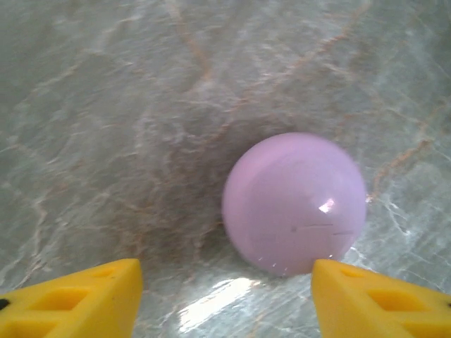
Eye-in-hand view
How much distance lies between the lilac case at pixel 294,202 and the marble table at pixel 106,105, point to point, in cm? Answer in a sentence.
The real-world distance between the lilac case at pixel 294,202 and the marble table at pixel 106,105 is approximately 7.3 cm.
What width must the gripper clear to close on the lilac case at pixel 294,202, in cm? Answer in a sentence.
The physical width of the lilac case at pixel 294,202 comes out to 4.9 cm.
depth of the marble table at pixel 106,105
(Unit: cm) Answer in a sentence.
In camera coordinates, the marble table at pixel 106,105 has a depth of 9.8 cm.
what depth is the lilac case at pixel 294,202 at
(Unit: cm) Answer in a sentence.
In this image, the depth of the lilac case at pixel 294,202 is roughly 8.8 cm.
